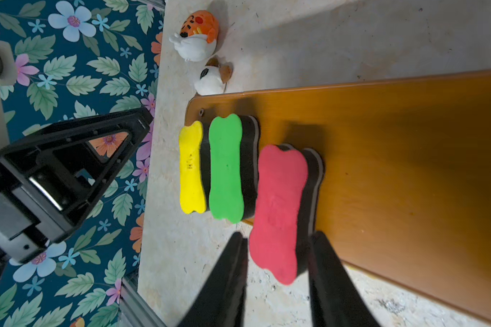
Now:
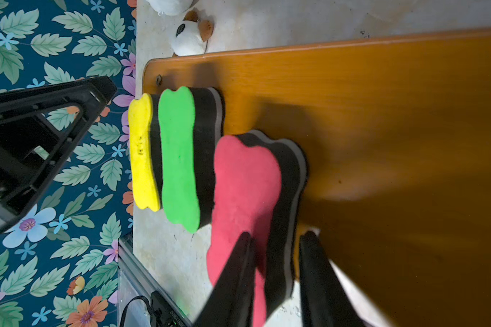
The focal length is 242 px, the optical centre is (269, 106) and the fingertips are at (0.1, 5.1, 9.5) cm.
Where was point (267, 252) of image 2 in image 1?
[297, 223]
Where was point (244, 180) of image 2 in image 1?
[281, 174]
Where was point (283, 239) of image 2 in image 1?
[307, 217]
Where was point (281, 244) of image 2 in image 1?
[306, 220]
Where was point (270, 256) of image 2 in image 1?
[299, 227]
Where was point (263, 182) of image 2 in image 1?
[295, 174]
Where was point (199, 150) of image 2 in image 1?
[243, 160]
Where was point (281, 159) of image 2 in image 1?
[308, 158]
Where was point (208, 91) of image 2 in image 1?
[249, 117]
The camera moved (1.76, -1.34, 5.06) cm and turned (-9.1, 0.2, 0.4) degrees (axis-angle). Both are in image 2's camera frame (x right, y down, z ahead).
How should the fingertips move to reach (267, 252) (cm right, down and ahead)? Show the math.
Match in image 1: (297, 223)
Lens distortion: small
Without the rotation = (297, 223) rotated by (9.1, -0.2, -0.4) degrees = (295, 178)
Disparity in y = 178 - 252 = -74 px
Pixels from centre = 178 - 106 = 72 px
Depth = (focal length · move down - pixels from centre · move ahead) / disparity = (242 · (-1.34) - 72 · 5.06) / (-74) = (-324.28 - 364.32) / (-74) = -688.6 / (-74) = 9.3 cm
Right of the camera ≈ -0.1 cm
Down from the camera ≈ 5.2 cm
Offset = (right, down, depth) - fingertips = (-0.1, 5.2, 9.3) - (0.1, 5.1, 9.5) = (-0.2, 0.1, -0.2) cm
Would closing now pinch that exact spot? yes
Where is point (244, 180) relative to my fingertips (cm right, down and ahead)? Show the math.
Match in image 1: (281, 174)
Lens distortion: small
Without the rotation = (281, 174) rotated by (9.1, -0.2, -0.4) degrees = (280, 134)
Disparity in y = 134 - 180 = -46 px
Pixels from centre = 134 - 106 = 28 px
Depth = (focal length · move down - pixels from centre · move ahead) / disparity = (242 · (-1.34) - 28 · 5.06) / (-46) = (-324.28 - 141.68) / (-46) = -465.96 / (-46) = 10.1 cm
Right of the camera ≈ -1.1 cm
Down from the camera ≈ 2.9 cm
Offset = (right, down, depth) - fingertips = (-1.1, 2.9, 10.1) - (0.1, 5.1, 9.5) = (-1.2, -2.2, 0.6) cm
Would closing now pinch that exact spot? maybe
